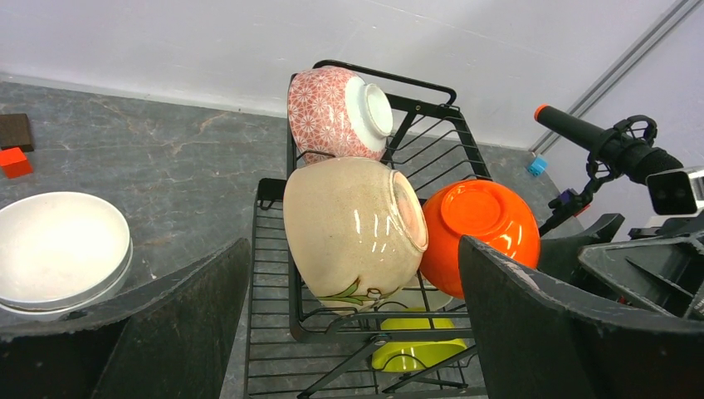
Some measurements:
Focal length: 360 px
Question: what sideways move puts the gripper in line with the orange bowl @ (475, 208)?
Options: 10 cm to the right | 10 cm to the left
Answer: 10 cm to the right

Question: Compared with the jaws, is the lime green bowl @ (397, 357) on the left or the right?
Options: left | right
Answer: right

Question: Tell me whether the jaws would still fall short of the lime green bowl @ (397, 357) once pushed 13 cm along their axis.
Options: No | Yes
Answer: No

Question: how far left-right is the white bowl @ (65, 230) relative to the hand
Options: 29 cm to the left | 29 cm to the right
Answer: 29 cm to the left

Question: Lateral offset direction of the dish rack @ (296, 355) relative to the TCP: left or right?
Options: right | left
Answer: left

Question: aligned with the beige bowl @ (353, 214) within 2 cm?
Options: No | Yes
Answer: No

